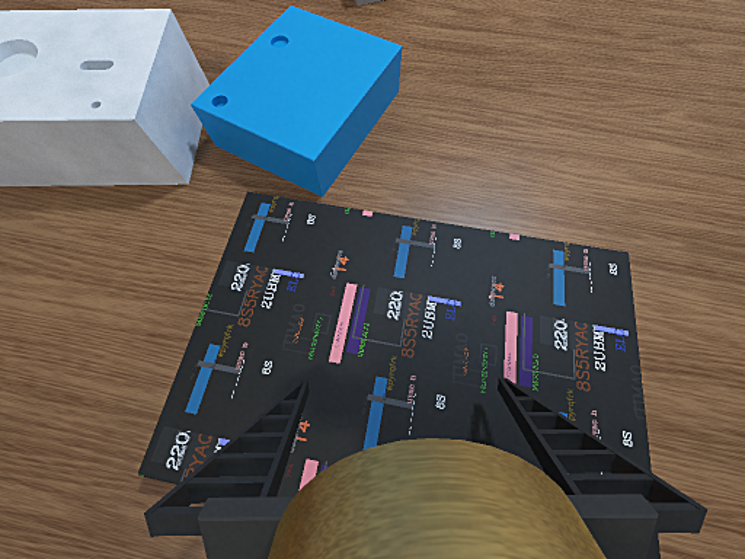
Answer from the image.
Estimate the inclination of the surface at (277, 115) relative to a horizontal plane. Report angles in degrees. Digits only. 0
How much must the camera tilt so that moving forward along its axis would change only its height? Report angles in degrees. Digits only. 21
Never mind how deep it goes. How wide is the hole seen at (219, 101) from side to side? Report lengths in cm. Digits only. 1.0
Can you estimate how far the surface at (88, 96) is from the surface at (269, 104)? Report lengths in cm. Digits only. 9.6
